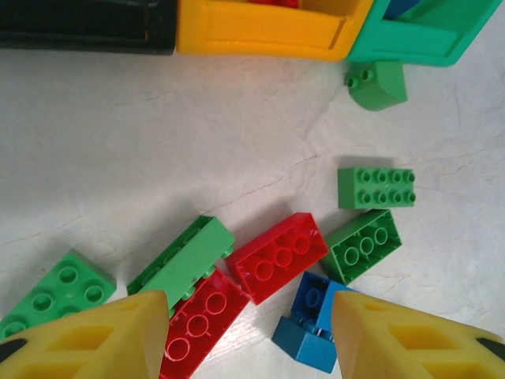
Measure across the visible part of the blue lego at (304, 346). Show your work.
Physical size ≈ 2.3 cm
Endpoints: (297, 361), (314, 327)
Size in pixels = √((314 − 297)² + (361 − 327)²) = 38 px
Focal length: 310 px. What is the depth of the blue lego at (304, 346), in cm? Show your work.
Depth = focal length × physical size / size in pixels = 310 × 2.3 / 38 = 18.8 cm
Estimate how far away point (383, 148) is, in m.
0.27
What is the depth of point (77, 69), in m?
0.18
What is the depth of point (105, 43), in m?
0.16
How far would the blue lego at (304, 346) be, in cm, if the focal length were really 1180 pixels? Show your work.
Depth = focal length × physical size / size in pixels = 1180 × 2.3 / 38 = 71.4 cm
